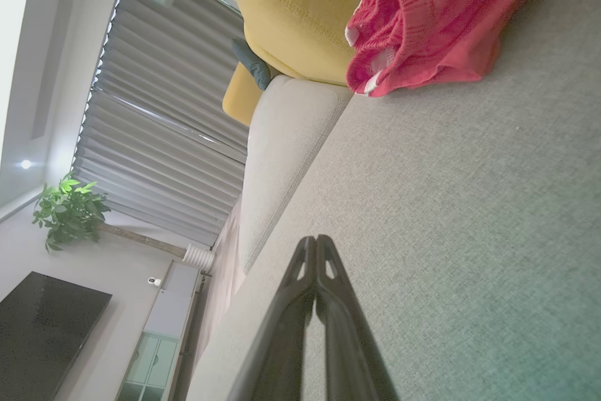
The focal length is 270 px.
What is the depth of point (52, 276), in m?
2.538
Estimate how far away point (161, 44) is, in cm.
304.8
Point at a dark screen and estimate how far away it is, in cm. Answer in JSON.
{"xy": [24, 329], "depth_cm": 201.0}
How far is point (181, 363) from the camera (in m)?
2.556
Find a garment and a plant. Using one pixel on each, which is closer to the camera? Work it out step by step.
Garment: at (424, 38), depth ≈ 16.6 cm
Plant: at (67, 209), depth ≈ 285.2 cm
Comparison: 16.6 < 285.2
Answer: garment
